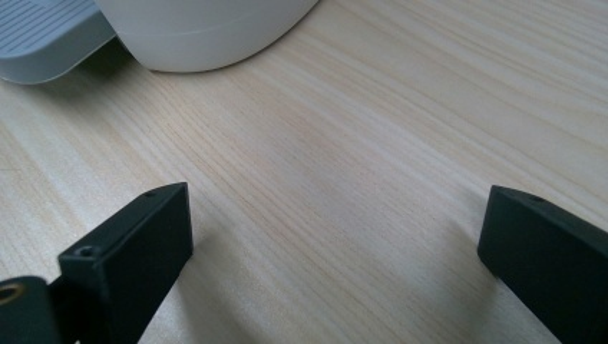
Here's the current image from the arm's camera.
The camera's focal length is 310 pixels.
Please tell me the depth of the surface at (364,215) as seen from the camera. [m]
approx. 0.105 meters
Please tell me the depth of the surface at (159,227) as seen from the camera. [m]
approx. 0.070 meters
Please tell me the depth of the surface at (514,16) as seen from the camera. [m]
approx. 0.151 meters
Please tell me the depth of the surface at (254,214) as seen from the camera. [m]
approx. 0.105 meters
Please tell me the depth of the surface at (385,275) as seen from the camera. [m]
approx. 0.096 meters
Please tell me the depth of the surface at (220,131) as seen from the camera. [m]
approx. 0.120 meters
